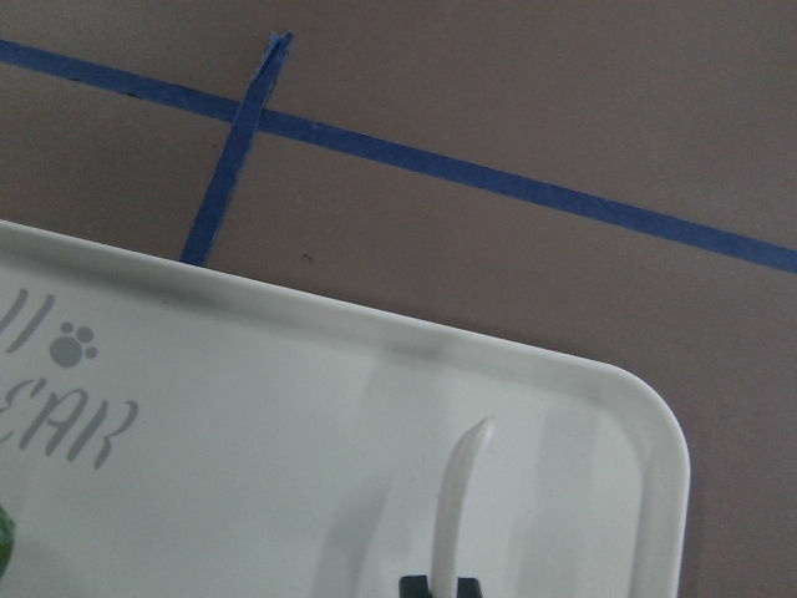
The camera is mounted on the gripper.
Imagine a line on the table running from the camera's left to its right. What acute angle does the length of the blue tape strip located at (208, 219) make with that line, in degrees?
75
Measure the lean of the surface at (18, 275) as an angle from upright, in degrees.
87
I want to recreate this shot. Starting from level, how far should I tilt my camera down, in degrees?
75
